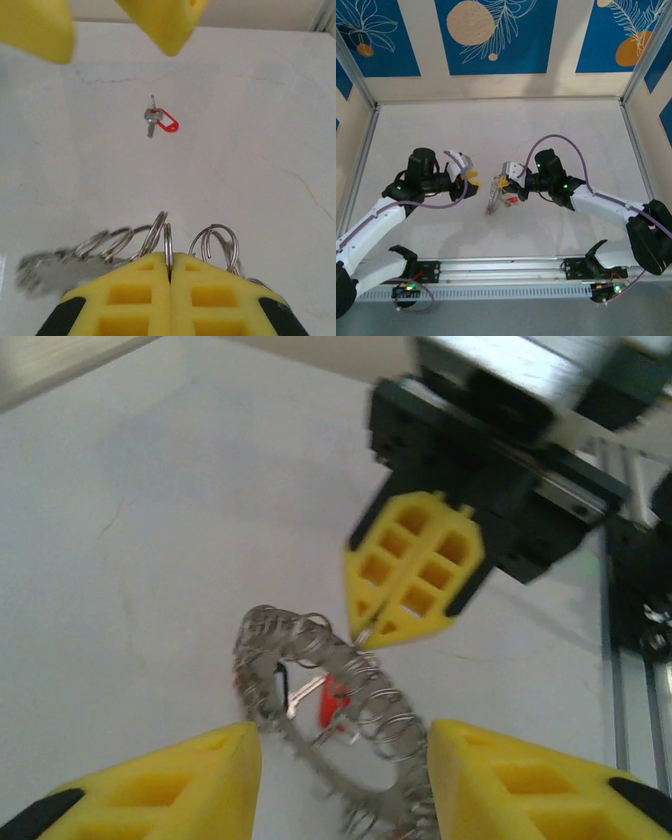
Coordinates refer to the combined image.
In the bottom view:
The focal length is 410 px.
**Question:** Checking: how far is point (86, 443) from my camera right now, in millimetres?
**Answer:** 472 millimetres

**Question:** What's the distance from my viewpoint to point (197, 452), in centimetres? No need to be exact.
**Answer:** 49 centimetres

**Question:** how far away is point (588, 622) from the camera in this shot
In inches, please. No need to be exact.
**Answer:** 16 inches

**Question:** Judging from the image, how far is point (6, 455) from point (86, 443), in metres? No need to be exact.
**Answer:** 0.08 metres

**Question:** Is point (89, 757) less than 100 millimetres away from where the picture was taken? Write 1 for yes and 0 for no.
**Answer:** 0

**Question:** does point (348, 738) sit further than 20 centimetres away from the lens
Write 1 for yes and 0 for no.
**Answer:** 1

